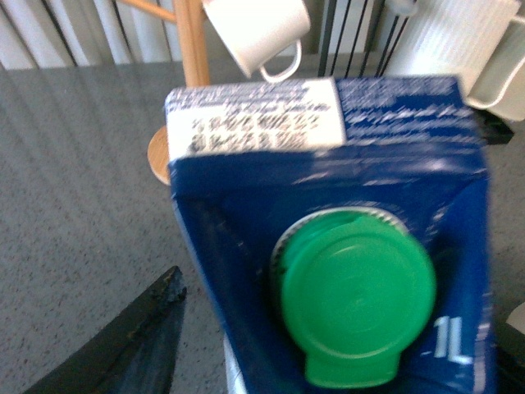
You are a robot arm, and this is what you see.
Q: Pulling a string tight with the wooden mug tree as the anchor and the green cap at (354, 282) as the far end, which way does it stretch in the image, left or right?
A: Right
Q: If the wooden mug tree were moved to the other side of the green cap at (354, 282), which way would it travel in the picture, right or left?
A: Right
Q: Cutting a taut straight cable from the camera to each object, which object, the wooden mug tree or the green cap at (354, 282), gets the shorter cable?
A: The green cap
